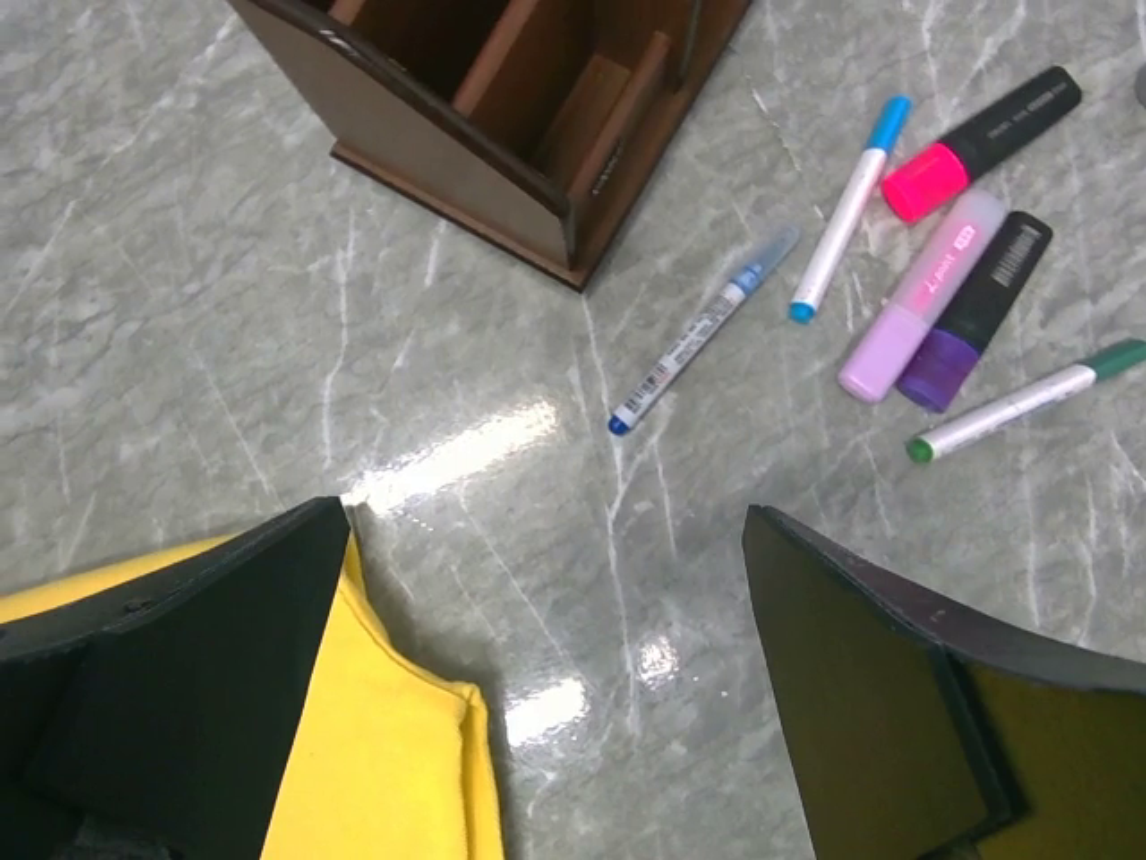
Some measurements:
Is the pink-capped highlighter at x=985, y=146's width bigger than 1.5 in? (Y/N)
N.
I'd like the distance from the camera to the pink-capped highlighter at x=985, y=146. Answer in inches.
13 in.
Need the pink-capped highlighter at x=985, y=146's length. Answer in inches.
4 in.
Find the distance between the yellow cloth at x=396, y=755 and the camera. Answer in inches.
12 in.
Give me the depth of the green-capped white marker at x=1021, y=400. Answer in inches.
13 in.
